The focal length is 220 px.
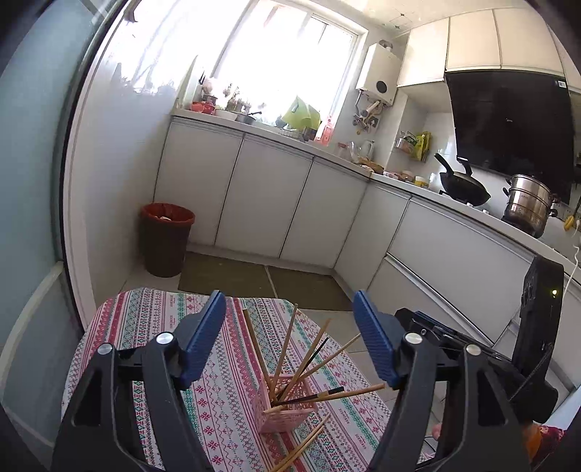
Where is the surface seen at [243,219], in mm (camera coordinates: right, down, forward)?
(-267, -101, 1238)

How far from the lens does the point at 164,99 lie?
69.9 centimetres

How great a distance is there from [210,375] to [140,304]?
0.25m

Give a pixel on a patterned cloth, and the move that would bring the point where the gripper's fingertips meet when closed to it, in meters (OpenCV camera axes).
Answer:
(145, 327), offset (-0.320, 0.164, 0.259)

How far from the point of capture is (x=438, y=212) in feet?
2.73

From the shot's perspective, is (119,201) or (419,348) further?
(119,201)

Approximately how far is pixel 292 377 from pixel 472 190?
3.837ft

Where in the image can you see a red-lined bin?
(165, 240)

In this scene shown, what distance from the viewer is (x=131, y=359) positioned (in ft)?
0.20

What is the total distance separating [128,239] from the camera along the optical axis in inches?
30.64

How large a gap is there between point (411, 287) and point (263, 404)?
2.844 feet

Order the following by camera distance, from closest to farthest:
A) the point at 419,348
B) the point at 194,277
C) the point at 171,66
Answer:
the point at 419,348 → the point at 171,66 → the point at 194,277

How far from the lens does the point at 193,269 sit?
3.639 ft

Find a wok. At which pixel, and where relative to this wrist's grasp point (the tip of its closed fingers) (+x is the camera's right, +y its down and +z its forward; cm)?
[463,185], offset (88.3, -29.9, 73.8)

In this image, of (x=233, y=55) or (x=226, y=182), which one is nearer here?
(x=226, y=182)

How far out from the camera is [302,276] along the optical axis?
1.45m

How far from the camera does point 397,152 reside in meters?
1.56

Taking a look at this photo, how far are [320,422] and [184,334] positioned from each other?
0.41 meters

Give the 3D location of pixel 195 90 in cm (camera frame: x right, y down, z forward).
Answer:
(-58.4, -89.9, 106.1)

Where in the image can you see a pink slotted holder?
(287, 409)

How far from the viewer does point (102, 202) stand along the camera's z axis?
1.548 feet
